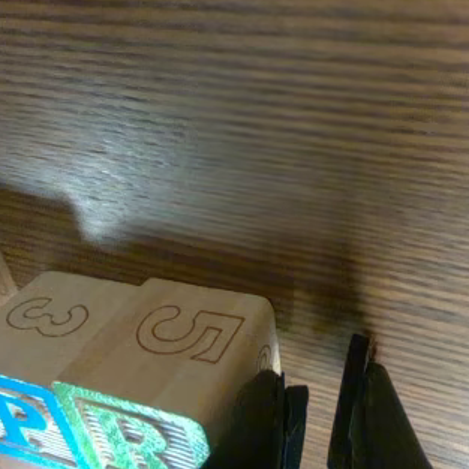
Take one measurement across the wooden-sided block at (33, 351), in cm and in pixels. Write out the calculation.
Physical span ≈ 3.9 cm
Opposite edges: (9, 454), (52, 273)
Span in pixels = sqrt((52 - 9)^2 + (454 - 273)^2) = 186 px
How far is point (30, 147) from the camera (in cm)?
10.0
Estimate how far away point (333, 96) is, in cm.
7.3
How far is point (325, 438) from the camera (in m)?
0.116
